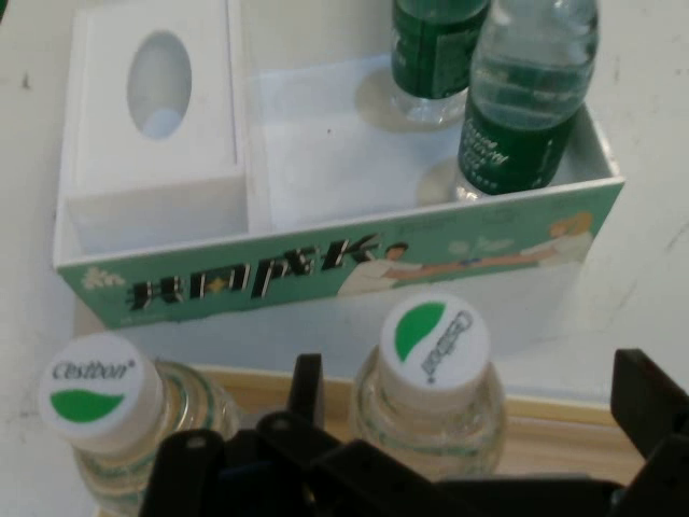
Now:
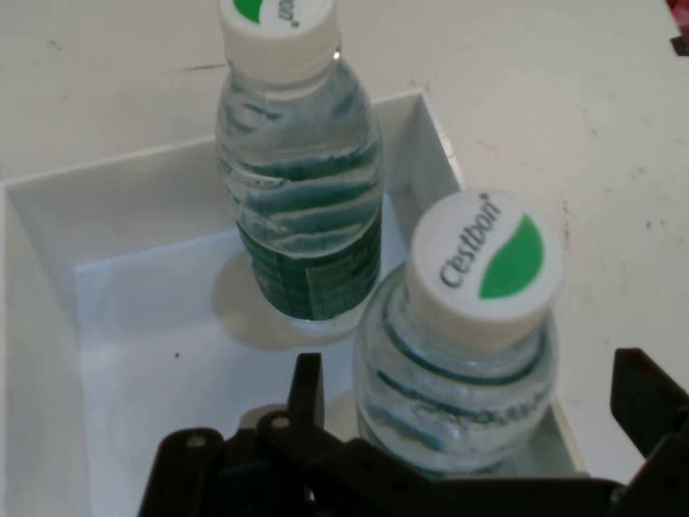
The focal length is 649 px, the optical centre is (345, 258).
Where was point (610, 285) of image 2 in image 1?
[646, 107]
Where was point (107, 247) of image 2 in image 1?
[285, 59]
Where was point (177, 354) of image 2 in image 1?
[329, 130]
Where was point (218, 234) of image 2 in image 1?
[359, 60]
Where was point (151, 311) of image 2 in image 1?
[312, 104]
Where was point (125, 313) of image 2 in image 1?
[294, 105]
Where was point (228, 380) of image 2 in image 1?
[365, 147]
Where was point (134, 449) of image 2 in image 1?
[301, 181]
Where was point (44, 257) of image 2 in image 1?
[251, 51]
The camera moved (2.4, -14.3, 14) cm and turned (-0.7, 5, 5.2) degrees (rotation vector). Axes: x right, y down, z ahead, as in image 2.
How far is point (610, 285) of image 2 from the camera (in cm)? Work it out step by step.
In image 1: (646, 107)
Lens distortion: small
Without the rotation = (646, 107) rotated by (0.7, -5, -5.2) degrees = (566, 81)
Disparity in y = 81 - 285 = -204 px
Pixels from centre = 81 - 258 = -177 px
Depth = (focal length · move down - pixels from centre · move ahead) / disparity = (649 · (-14.3) - (-177) · 14) / (-204) = (-9280.7 - (-2478)) / (-204) = -6802.7 / (-204) = 33.3 cm
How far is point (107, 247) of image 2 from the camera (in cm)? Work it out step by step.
In image 1: (285, 59)
Lens distortion: small
Without the rotation = (285, 59) rotated by (0.7, -5, -5.2) degrees = (208, 57)
Disparity in y = 57 - 247 = -190 px
Pixels from centre = 57 - 258 = -201 px
Depth = (focal length · move down - pixels from centre · move ahead) / disparity = (649 · (-14.3) - (-201) · 14) / (-190) = (-9280.7 - (-2814)) / (-190) = -6466.7 / (-190) = 34.0 cm
